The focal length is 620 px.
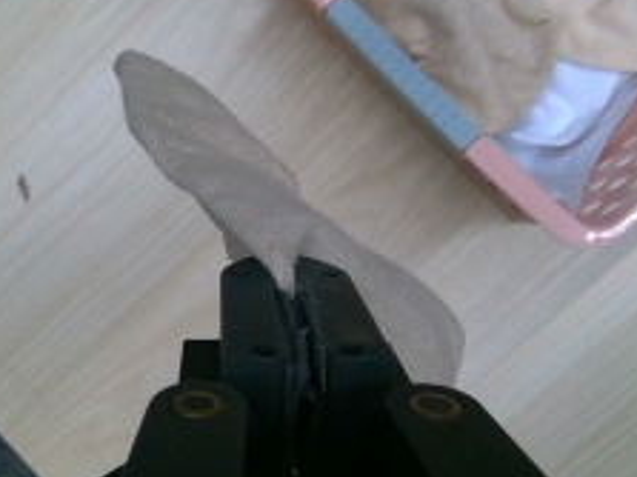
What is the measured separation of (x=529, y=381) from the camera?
34.6 cm

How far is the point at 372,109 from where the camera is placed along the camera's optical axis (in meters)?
0.341

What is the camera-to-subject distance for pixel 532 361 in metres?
0.346

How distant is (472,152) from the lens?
0.854 feet

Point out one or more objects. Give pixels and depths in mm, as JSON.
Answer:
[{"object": "pink basket", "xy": [535, 192], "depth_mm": 260}]

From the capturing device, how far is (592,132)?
13.16 inches

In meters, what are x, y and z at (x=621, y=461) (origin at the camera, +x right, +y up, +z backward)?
(0.160, -0.120, -0.349)

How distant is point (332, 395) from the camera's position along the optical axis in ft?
0.266

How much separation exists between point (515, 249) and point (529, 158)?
48mm

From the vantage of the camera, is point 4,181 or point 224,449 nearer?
point 224,449

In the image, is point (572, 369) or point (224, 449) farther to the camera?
point (572, 369)

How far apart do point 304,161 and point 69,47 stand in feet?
0.474

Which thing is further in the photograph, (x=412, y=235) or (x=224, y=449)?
(x=412, y=235)

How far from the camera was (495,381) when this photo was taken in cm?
34.6

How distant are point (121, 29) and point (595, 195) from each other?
252 millimetres

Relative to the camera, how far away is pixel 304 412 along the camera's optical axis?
0.283ft

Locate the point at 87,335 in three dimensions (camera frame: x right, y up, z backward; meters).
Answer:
(-0.131, -0.055, -0.336)

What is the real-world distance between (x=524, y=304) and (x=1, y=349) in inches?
11.49
